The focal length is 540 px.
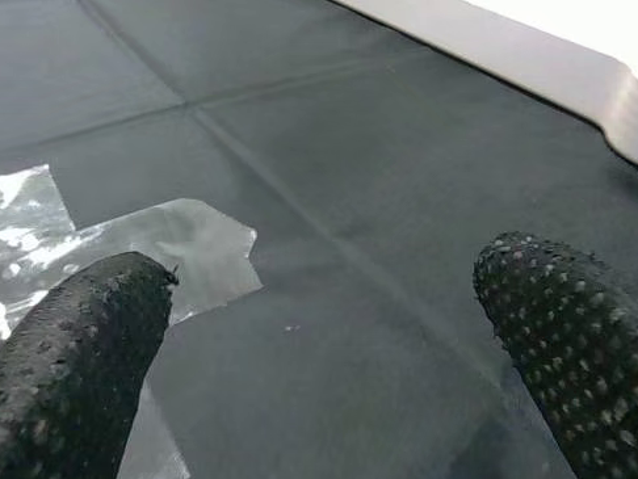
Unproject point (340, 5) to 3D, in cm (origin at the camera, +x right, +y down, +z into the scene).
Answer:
(1.6, -17.3, 39.0)

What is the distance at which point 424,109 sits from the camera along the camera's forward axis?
10.83 inches

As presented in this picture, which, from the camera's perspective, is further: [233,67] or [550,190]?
[233,67]

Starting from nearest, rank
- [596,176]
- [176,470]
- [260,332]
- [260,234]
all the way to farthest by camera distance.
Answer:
[176,470] < [260,332] < [260,234] < [596,176]

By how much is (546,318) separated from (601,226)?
150mm

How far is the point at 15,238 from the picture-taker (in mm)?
182

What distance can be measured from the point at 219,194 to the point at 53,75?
142 mm

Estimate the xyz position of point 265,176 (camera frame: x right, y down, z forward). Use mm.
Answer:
(-22, -26, 222)

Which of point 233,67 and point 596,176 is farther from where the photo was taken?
point 233,67

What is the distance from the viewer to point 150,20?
34.0cm

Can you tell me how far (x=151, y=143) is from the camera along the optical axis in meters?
0.233

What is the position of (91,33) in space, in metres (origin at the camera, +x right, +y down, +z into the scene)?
(-0.142, -0.128, 0.321)

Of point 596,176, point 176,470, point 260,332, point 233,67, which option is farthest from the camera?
point 233,67

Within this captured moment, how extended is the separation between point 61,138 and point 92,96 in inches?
1.62

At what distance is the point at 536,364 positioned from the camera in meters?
0.088

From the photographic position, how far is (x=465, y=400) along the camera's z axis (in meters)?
0.151

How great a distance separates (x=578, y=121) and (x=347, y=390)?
206 mm

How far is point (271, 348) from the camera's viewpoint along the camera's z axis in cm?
16.0

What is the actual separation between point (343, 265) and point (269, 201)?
0.043 metres

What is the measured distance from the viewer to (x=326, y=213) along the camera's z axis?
20.7cm

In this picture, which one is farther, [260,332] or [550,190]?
[550,190]

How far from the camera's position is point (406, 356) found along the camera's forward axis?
0.161 metres

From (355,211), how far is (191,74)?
13.9 cm
